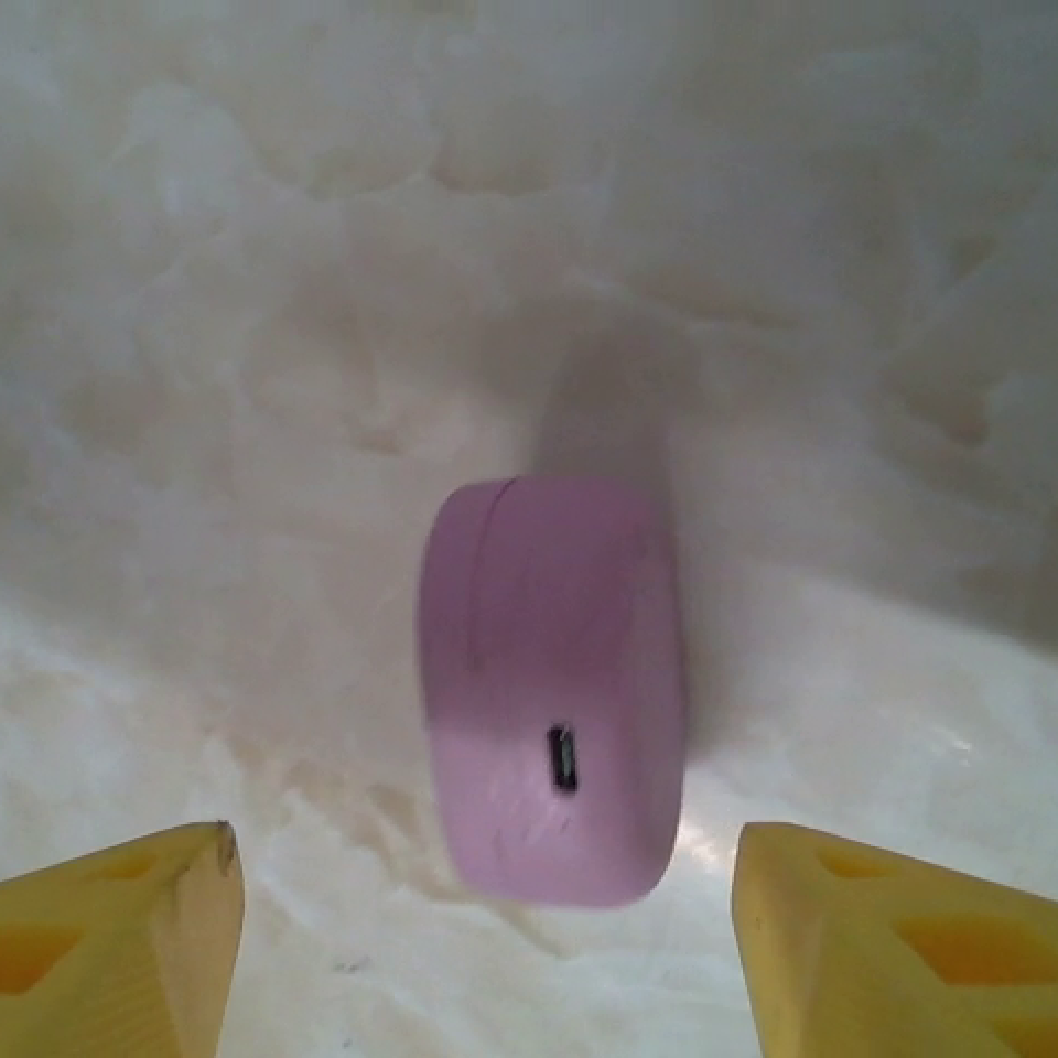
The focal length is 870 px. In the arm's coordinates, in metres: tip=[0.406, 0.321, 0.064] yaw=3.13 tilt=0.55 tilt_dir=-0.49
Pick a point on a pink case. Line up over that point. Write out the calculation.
Pink case: pixel (554, 684)
Spot straight below the gripper: (535, 816)
Offset right in the picture ≈ 0.002 m
Offset up in the picture ≈ 0.017 m
Picture right, in the arm's axes = (cos(yaw), sin(yaw)) = (cos(3.13), sin(3.13)) = (-1.000, 0.012)
Picture up, in the arm's axes = (-sin(yaw), cos(yaw)) = (-0.012, -1.000)
Move = offset right · picture right + offset up · picture up = 0.002 · (-1.000, 0.012) + 0.017 · (-0.012, -1.000) = (-0.002, -0.017) m
Goal = tip + move = (0.406, 0.321) + (-0.002, -0.017) = (0.404, 0.304) m
Distance to move = √((-0.002)² + (-0.017)²) = 0.017 m
Lined up before moving (within 0.02 m)? 0.017 < 0.02, so yes
